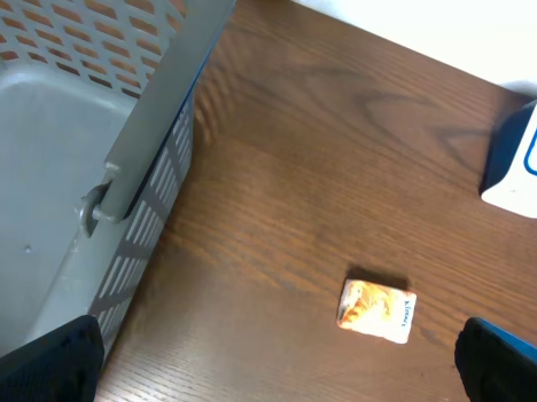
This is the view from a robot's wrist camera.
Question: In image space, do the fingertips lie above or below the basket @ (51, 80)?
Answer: The fingertips appear below the basket @ (51, 80) in the shot.

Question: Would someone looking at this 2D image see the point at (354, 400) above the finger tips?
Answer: No.

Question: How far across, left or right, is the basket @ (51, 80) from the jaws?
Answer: Approximately 250mm left.

